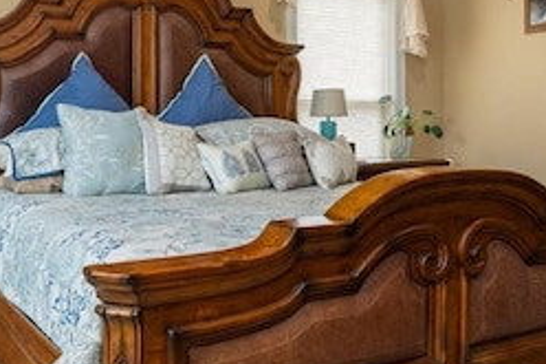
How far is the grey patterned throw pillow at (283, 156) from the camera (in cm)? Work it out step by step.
Endpoints: (272, 130), (291, 190)
True span: about 29.9 cm
Span in pixels = sqrt((291 - 272)^2 + (190 - 130)^2) = 63 px
Focal length: about 690 px
Depth = focal length * true span / span in pixels = 690 * 29.9 / 63 = 327.5 cm
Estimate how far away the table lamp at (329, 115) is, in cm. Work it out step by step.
Endpoints: (329, 88), (329, 139)
True span: about 32.6 cm
Span in pixels = 139 - 88 = 51 px
Depth = focal length * true span / span in pixels = 690 * 32.6 / 51 = 441.1 cm
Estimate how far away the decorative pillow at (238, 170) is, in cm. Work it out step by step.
Endpoints: (198, 144), (269, 187)
True span: about 38.6 cm
Span in pixels = sqrt((269 - 198)^2 + (187 - 144)^2) = 83 px
Depth = focal length * true span / span in pixels = 690 * 38.6 / 83 = 320.9 cm
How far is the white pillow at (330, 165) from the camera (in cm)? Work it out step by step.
Endpoints: (307, 161), (358, 161)
True span: about 25.0 cm
Span in pixels = 358 - 307 = 51 px
Depth = focal length * true span / span in pixels = 690 * 25.0 / 51 = 338.2 cm
